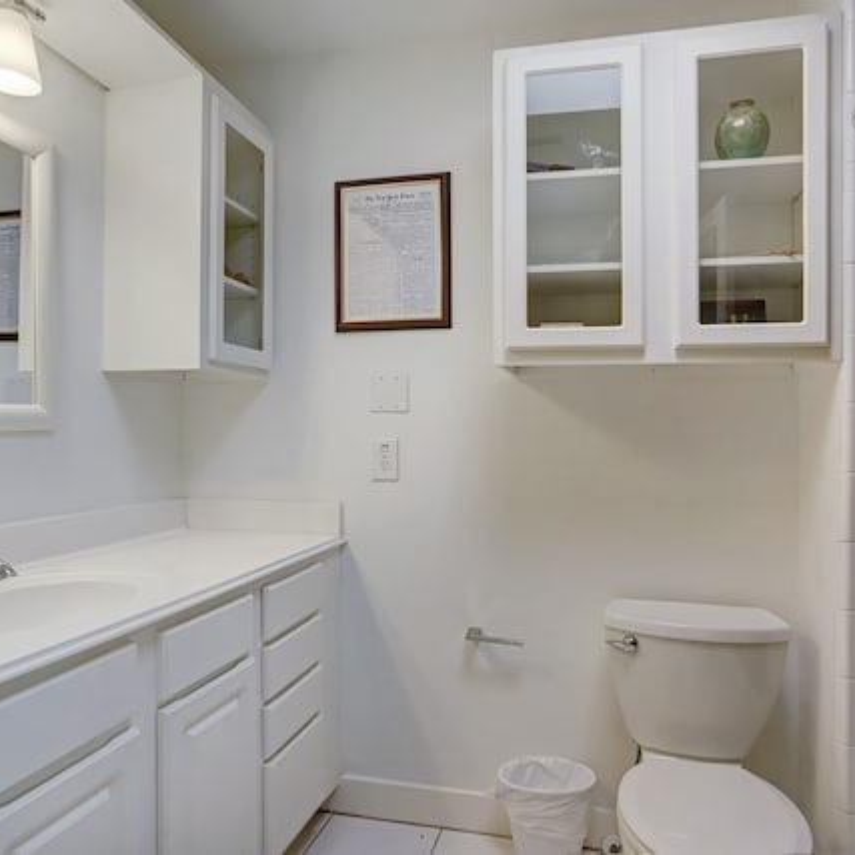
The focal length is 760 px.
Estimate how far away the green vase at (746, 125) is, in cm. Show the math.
Edge pixels: (742, 99), (742, 159)
Physical span: about 14.3 cm
Span in pixels = 159 - 99 = 60 px
Depth = focal length * physical span / span in pixels = 760 * 14.3 / 60 = 181.1 cm
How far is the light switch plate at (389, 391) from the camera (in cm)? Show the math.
Edge pixels: (370, 393), (409, 393)
Physical span: about 12.3 cm
Span in pixels = 409 - 370 = 39 px
Depth = focal length * physical span / span in pixels = 760 * 12.3 / 39 = 239.7 cm
